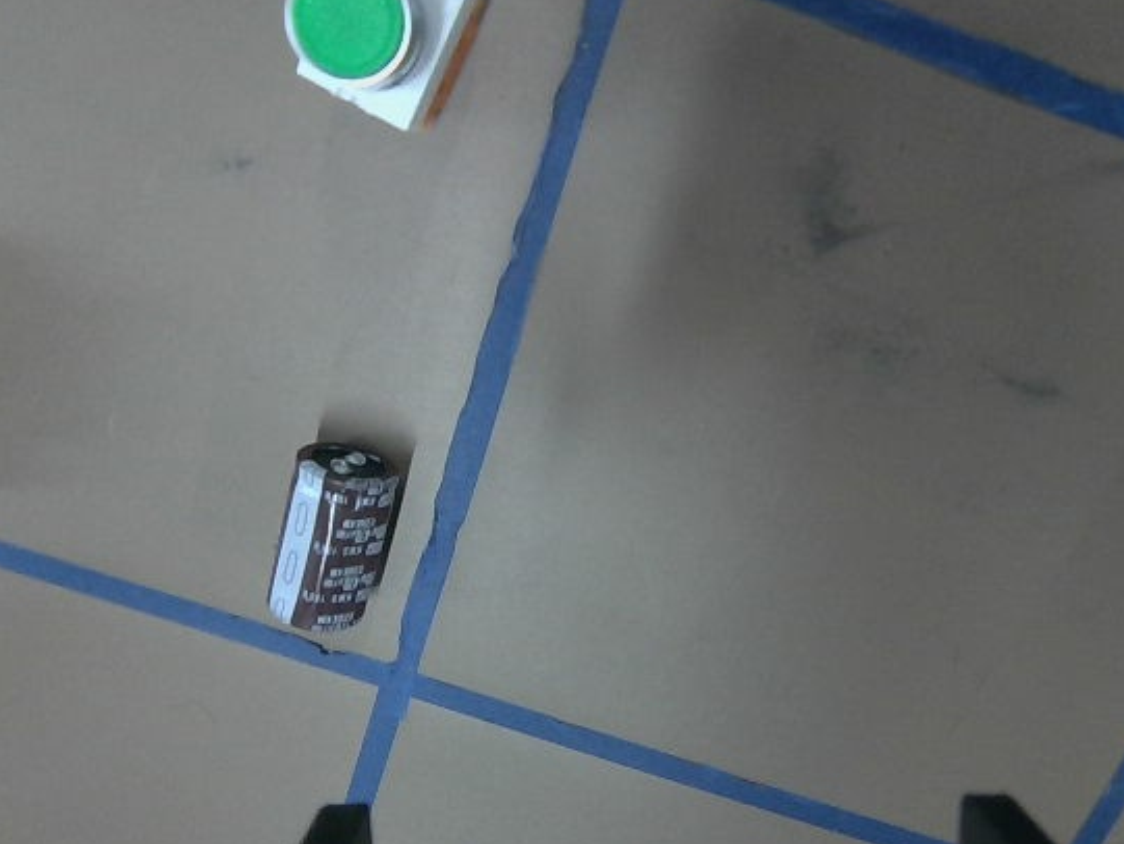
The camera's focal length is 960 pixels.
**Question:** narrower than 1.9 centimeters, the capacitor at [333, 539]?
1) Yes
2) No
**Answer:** 2

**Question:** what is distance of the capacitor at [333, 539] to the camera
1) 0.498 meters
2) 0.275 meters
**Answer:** 2

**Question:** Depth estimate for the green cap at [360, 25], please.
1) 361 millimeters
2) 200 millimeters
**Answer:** 2

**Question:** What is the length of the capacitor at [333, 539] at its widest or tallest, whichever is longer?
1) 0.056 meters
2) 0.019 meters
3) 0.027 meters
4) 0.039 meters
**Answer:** 1

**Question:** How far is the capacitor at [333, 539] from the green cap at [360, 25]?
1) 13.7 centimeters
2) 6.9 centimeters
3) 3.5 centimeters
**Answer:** 1

